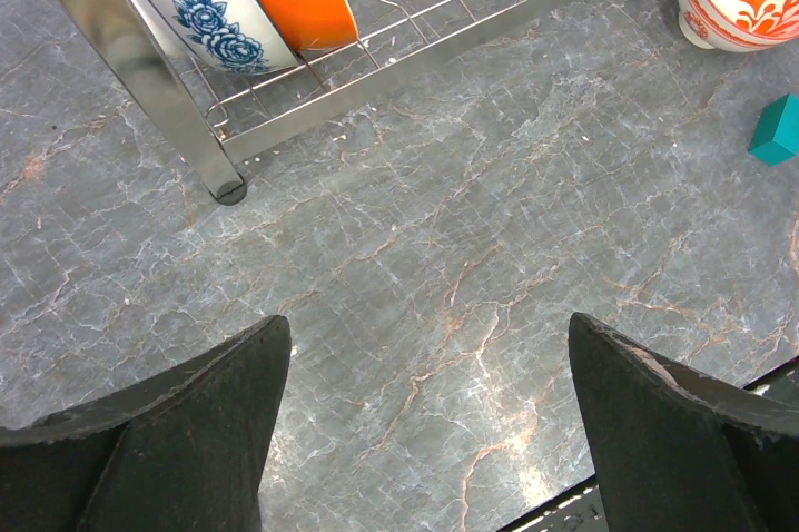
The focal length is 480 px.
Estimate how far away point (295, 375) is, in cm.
30.7
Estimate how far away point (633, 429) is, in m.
0.100
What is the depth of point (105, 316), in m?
0.292
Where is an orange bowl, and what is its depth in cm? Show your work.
Location: (329, 30)
Edge pixels: (275, 24), (355, 24)
Size in pixels = 355 - 275 = 80 px
Actual size ≈ 4.2 cm
Distance from the camera = focal length * actual size / size in pixels = 480 * 4.2 / 80 = 25.2 cm
